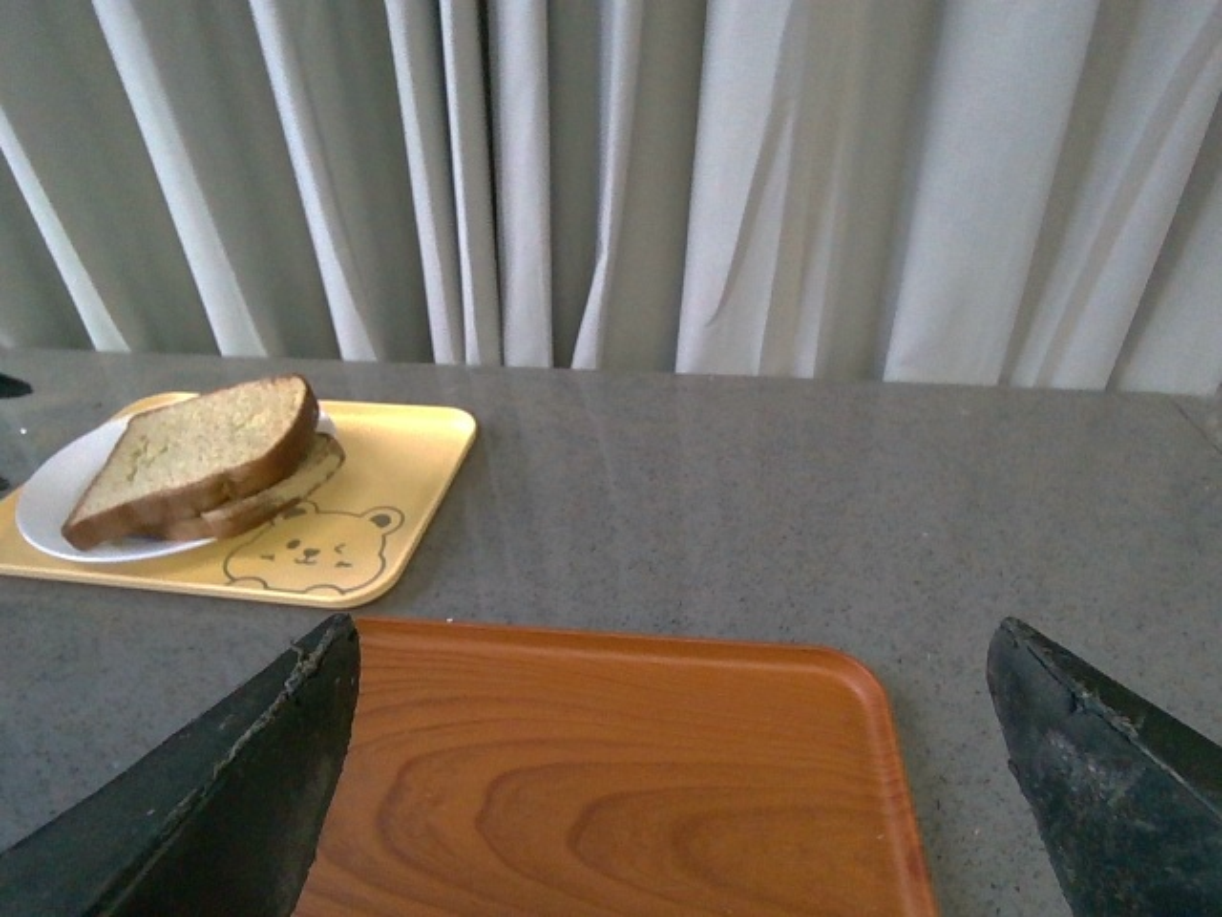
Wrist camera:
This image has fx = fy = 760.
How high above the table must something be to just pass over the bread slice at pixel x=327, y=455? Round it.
0.05 m
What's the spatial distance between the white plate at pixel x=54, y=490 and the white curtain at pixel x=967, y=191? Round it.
0.69 m
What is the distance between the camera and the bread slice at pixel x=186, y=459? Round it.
0.48 m
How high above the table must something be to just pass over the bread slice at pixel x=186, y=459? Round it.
0.08 m
